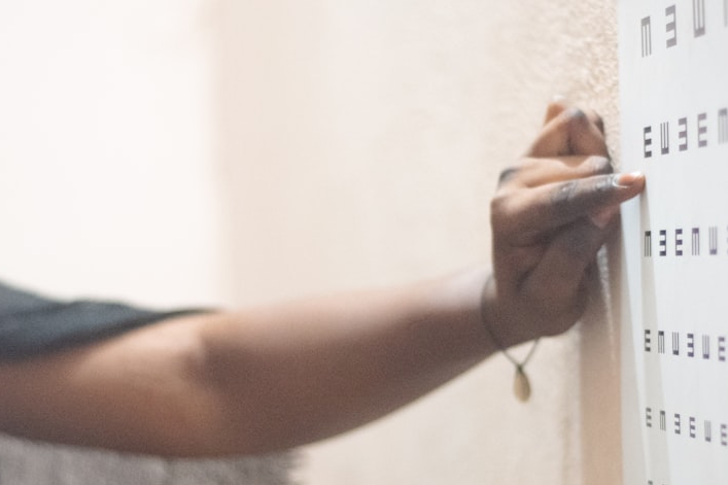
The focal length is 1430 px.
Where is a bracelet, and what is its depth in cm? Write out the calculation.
Location: (519, 367)
Opposite edges: (483, 283), (528, 399)
Size in pixels = sqrt((528 - 483)^2 + (399 - 283)^2) = 124 px
Physical size ≈ 8.0 cm
Distance = focal length * physical size / size in pixels = 1430 * 8.0 / 124 = 92.3 cm
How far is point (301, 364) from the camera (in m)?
0.97
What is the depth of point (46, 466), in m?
1.26
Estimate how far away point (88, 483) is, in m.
1.26
